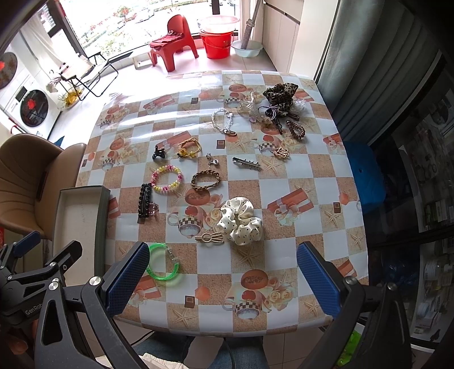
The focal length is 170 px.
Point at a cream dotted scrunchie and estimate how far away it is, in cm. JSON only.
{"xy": [238, 224], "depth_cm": 30.7}
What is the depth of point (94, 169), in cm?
40.0
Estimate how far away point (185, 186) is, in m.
0.37
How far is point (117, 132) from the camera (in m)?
0.43
